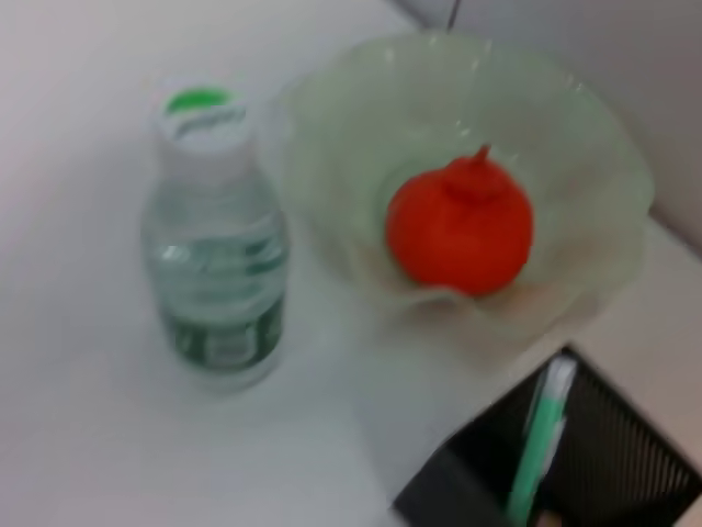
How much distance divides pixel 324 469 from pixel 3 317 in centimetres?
18.5

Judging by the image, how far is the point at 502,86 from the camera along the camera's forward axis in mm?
444

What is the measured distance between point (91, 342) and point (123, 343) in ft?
0.052

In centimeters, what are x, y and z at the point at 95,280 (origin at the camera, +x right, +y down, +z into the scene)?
(-14.5, 0.9, 37.0)

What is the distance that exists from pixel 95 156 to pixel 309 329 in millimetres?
176

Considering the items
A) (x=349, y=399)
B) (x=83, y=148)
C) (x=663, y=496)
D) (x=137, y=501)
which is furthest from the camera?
(x=83, y=148)

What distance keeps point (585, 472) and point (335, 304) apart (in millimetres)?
163

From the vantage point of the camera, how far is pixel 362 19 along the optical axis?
521 mm

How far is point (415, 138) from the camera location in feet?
1.474

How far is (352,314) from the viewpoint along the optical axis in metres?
0.381

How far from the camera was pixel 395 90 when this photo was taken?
43.7 centimetres

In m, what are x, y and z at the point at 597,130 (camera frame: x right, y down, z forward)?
(0.149, -0.084, 0.416)

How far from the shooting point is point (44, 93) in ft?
1.430

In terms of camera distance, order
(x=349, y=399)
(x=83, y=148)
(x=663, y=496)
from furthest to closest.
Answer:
(x=83, y=148)
(x=349, y=399)
(x=663, y=496)

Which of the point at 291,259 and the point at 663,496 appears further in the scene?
the point at 291,259

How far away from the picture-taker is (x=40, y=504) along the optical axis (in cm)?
30.8

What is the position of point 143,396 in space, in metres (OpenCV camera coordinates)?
(-0.110, 0.067, 0.340)

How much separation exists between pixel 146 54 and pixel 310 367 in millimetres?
260

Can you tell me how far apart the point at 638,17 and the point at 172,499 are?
366mm

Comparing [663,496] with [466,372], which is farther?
[466,372]

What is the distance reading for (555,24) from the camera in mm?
437

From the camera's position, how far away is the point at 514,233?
0.369 m

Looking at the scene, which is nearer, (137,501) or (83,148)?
(137,501)
